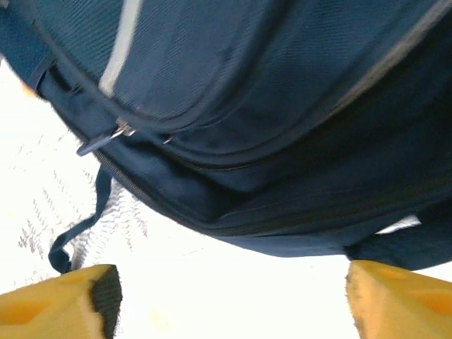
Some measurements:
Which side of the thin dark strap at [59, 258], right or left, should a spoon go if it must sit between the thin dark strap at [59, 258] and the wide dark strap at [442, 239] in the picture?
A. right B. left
A. right
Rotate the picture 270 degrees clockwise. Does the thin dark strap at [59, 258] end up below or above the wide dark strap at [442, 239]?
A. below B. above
A. below
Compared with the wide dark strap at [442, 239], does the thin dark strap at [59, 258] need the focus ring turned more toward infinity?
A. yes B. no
A. yes
